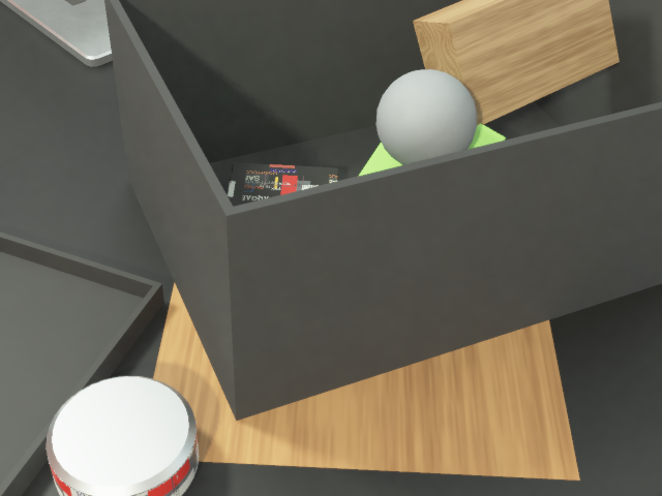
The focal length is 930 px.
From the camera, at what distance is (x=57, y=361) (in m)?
0.611

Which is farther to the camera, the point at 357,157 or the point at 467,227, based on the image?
the point at 357,157

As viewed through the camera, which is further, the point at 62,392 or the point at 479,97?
the point at 479,97

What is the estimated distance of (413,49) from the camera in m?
0.783

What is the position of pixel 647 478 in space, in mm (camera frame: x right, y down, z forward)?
(192, 140, 565)

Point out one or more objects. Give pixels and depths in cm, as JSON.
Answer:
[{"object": "block", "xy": [517, 48], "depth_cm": 65.0}, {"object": "can", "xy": [123, 440], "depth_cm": 52.9}, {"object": "ball", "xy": [425, 117], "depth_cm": 58.6}]

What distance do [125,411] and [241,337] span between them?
0.269 ft

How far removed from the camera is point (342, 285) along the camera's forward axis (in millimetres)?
542

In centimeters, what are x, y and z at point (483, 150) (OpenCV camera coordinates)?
(8.5, -5.5, 51.9)

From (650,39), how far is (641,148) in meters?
0.161

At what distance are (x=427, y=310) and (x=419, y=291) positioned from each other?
0.022 metres

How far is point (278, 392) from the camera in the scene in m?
0.583

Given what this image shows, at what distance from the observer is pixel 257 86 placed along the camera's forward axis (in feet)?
2.435

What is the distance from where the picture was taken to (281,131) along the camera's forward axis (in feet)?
2.568

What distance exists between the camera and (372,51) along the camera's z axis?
2.517 ft

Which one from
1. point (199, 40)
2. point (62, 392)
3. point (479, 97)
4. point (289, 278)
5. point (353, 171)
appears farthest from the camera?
point (353, 171)

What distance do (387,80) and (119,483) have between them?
16.80 inches

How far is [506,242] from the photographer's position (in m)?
0.580
